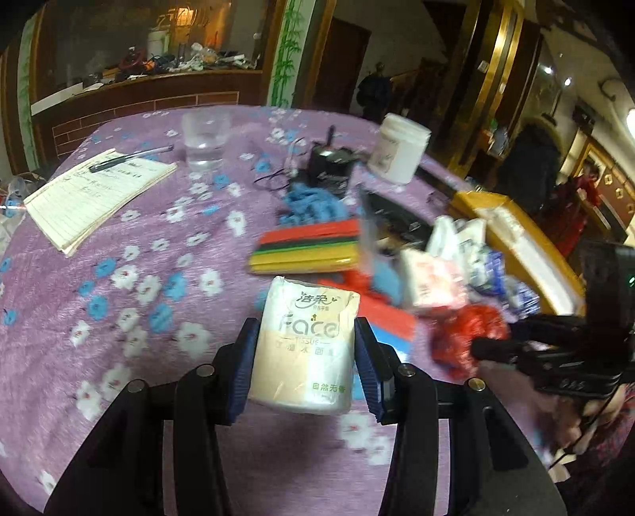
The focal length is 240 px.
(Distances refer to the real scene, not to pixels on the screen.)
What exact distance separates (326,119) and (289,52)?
75.2 centimetres

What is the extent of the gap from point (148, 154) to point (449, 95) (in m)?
2.200

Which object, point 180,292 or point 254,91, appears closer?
point 180,292

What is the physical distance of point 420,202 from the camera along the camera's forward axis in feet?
1.105

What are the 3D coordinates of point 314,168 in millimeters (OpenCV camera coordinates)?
(10, -106, 266)

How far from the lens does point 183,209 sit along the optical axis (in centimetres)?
21.7

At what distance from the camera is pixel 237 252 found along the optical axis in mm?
194

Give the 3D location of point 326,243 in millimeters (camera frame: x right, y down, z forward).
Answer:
(14, -12, 171)

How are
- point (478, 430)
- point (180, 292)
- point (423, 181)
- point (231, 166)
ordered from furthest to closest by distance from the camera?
1. point (423, 181)
2. point (231, 166)
3. point (180, 292)
4. point (478, 430)

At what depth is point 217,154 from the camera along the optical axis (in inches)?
11.00

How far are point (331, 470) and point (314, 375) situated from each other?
2.76 inches

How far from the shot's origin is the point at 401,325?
0.522ft

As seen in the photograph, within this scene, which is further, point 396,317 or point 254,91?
point 254,91

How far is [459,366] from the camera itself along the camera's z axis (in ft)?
0.476

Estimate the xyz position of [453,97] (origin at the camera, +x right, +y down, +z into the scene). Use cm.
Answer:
(122.0, -134.8, 140.3)

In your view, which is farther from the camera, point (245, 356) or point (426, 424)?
point (245, 356)

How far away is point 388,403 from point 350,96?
187.87 inches

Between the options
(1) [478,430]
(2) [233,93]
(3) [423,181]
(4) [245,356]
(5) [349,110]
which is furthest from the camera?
(5) [349,110]

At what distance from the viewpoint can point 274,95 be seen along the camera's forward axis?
105.0cm

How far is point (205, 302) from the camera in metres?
0.158

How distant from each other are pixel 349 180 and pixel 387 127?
0.144 metres

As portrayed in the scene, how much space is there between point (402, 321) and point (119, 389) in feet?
0.632

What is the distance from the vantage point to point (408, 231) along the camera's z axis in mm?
222
